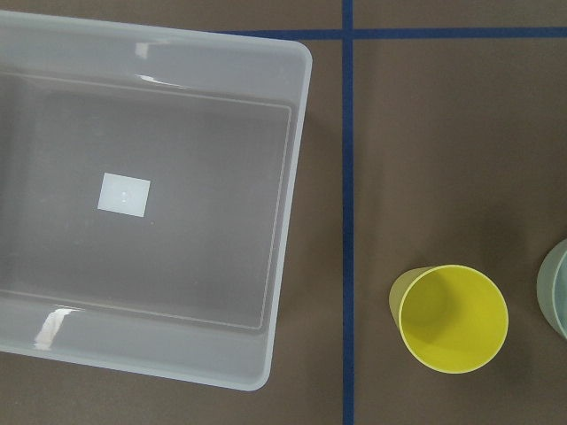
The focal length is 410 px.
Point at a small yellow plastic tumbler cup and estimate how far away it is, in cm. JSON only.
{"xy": [449, 312], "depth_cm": 36.5}
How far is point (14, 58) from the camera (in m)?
0.393
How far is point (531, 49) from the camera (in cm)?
37.8
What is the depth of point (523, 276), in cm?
37.1
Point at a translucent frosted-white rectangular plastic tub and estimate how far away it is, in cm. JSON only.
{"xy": [151, 139], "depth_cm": 38.9}
